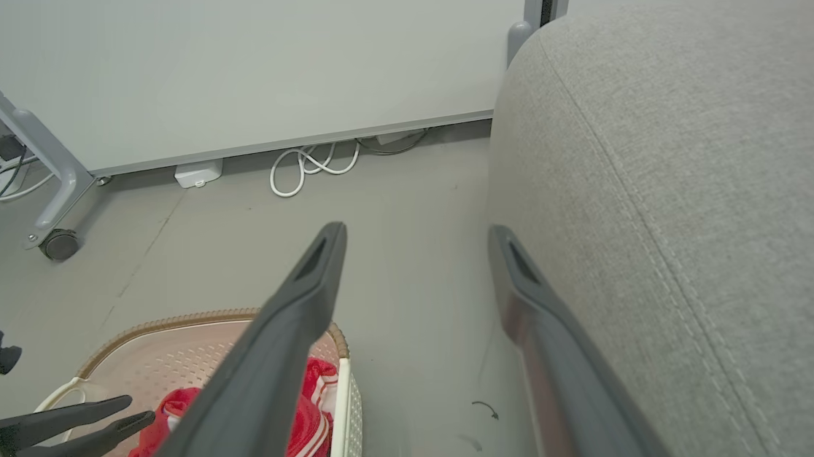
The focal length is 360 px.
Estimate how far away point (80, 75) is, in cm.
60.7
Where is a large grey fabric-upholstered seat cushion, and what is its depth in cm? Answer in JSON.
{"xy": [691, 165], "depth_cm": 17.2}
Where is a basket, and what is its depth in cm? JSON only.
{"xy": [163, 356], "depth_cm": 39.7}
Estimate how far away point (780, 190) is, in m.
0.146
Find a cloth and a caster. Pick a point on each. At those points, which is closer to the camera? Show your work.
Cloth: pixel (311, 429), depth ≈ 34.9 cm
Caster: pixel (59, 245), depth ≈ 67.4 cm
Comparison: 34.9 < 67.4
Closer to the camera: cloth
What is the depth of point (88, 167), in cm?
75.2
